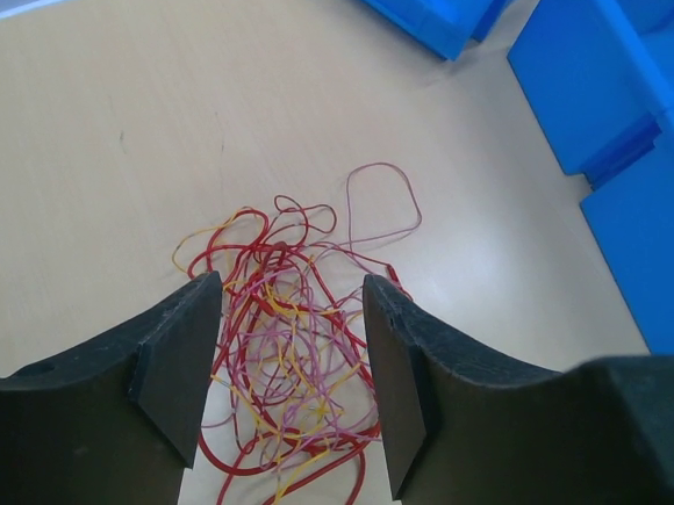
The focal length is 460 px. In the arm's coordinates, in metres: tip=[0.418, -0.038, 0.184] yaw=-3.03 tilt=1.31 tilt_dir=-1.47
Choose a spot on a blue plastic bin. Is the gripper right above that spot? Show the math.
Blue plastic bin: at (593, 57)
Spot straight below the gripper: (290, 360)
Offset right in the image ≈ 0.207 m
Offset up in the image ≈ 0.191 m
Image right, in the arm's axes = (cos(yaw), sin(yaw)) = (cos(-3.03), sin(-3.03)) = (-0.994, -0.111)
Image up, in the arm's axes = (-sin(yaw), cos(yaw)) = (0.111, -0.994)
Move = offset right × image right + offset up × image up = 0.207 × (-0.994, -0.111) + 0.191 × (0.111, -0.994) = (-0.185, -0.213) m
Target = tip + move = (0.418, -0.038) + (-0.185, -0.213) = (0.233, -0.251) m
Distance to move = √((-0.185)² + (-0.213)²) = 0.282 m
Lined up (within 0.02 m)? 0.282 ≥ 0.02, so no
